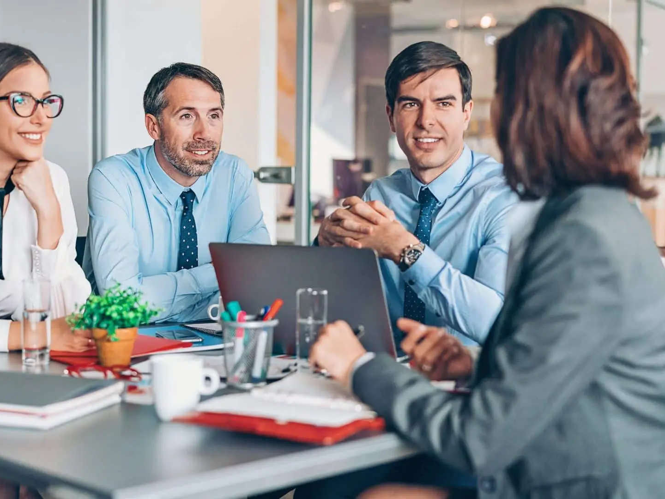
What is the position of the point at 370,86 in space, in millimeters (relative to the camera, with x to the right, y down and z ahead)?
(184, -790, 4321)

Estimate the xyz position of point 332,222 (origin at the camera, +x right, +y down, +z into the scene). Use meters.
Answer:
(0.00, -0.06, 2.15)

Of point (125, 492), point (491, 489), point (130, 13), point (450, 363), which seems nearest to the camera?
point (125, 492)

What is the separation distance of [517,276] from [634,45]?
401 centimetres

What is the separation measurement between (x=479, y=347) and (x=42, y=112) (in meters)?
1.34

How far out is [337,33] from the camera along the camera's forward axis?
4.29 m

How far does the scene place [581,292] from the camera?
3.90ft

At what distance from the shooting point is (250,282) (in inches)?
71.2

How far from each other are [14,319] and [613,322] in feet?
5.00

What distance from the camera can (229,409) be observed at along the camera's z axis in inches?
52.0

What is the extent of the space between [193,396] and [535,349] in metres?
0.52

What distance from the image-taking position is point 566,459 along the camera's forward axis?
1.23 metres

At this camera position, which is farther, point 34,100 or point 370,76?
point 370,76

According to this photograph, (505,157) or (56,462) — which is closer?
(56,462)

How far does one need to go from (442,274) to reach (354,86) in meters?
2.37

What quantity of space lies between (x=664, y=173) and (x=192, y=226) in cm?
320

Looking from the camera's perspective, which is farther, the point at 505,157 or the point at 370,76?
the point at 370,76

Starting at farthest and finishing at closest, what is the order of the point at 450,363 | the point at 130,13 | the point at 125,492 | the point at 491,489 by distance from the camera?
1. the point at 130,13
2. the point at 450,363
3. the point at 491,489
4. the point at 125,492

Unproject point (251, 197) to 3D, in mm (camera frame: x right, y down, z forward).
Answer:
(-284, -180, 3124)

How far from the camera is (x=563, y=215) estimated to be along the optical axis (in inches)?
48.8

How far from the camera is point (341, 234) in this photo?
212 cm

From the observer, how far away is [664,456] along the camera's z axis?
4.10 ft

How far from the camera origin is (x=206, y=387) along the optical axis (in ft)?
4.99
